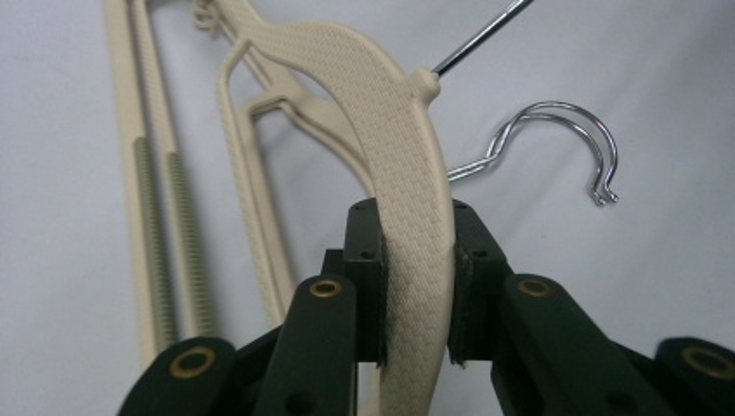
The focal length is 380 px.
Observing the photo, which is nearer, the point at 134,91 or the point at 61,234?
the point at 61,234

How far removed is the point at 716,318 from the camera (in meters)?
0.13

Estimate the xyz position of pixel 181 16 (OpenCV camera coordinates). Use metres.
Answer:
(-0.114, -0.117, 0.227)

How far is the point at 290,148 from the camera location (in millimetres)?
181

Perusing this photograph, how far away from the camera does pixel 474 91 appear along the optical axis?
0.18 m

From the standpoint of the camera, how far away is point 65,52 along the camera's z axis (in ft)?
0.74

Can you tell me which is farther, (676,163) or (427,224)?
(676,163)

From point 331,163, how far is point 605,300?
4.90 inches

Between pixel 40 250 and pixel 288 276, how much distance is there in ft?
0.40

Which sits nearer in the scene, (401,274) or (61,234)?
(401,274)

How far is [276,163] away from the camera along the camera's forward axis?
7.03 inches

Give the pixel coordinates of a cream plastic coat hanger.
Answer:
(394,156)

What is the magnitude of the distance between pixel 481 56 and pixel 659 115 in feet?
0.28

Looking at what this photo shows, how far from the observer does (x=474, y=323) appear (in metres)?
0.07

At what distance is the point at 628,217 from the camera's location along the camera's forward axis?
15.1cm

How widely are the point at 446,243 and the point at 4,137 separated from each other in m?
0.25

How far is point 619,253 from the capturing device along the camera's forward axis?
0.15 metres

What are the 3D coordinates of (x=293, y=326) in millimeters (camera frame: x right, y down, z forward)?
(-12, 19, 61)
